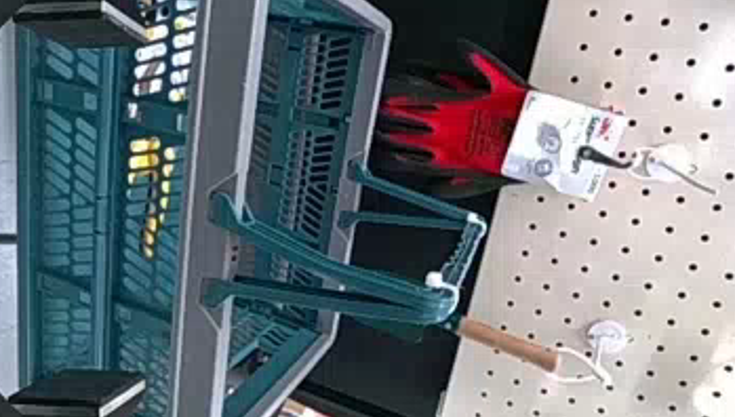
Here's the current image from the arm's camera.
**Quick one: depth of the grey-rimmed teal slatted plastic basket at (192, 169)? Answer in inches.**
Approximately 9 in.

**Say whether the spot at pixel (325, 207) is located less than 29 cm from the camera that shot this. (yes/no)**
No.

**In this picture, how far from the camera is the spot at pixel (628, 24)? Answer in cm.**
Approximately 40 cm.

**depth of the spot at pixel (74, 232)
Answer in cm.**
Approximately 27 cm.

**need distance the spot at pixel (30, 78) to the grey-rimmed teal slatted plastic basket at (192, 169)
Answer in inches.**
Approximately 5 in.

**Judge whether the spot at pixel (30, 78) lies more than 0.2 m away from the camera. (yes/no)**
Yes.

